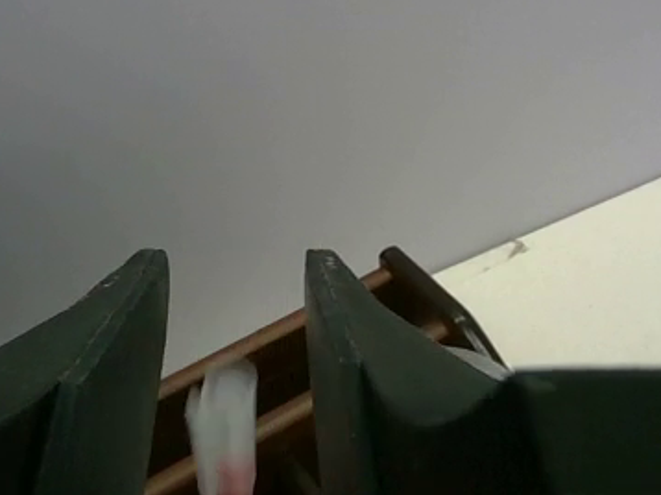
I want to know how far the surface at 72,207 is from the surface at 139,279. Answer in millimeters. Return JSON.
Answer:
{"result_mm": 233}
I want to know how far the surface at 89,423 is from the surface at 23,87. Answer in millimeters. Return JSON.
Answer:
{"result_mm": 245}
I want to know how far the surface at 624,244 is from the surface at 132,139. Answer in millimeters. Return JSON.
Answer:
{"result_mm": 325}
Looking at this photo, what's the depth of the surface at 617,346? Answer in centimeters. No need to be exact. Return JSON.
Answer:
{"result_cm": 42}
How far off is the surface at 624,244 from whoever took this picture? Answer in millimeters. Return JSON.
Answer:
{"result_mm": 484}
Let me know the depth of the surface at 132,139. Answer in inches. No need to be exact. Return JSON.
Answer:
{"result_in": 13}
